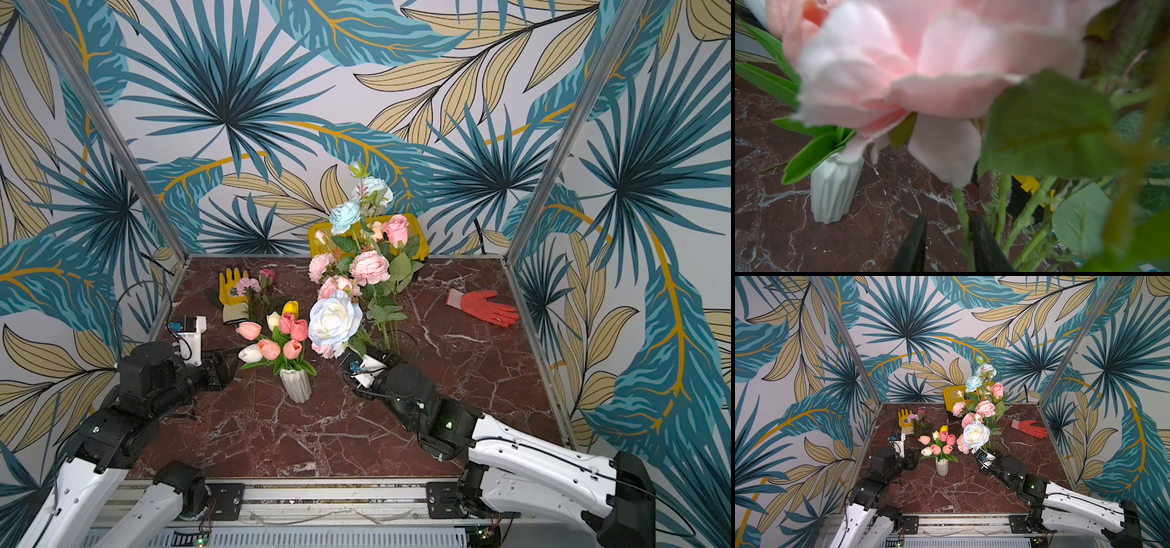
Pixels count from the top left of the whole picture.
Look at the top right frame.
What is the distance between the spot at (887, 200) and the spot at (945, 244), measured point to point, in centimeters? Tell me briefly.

Around 16.3 cm.

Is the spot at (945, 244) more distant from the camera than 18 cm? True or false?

true

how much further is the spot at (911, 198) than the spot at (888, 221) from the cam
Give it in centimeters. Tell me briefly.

5.8 cm farther.

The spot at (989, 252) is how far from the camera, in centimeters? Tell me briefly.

Close to 6.5 cm.

